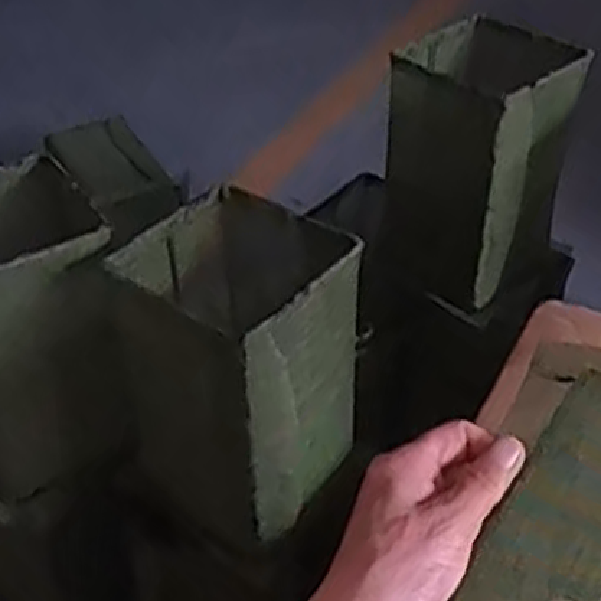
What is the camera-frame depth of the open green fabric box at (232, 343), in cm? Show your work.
Opposite edges: (232, 187), (234, 546)
Actual size across the view ≈ 29.2 cm
Size in the image = √((234 − 232)² + (546 − 187)²) = 359 px
Focal length ≈ 930 px
Depth = focal length × actual size ÷ size in the image = 930 × 29.2 ÷ 359 = 75.6 cm
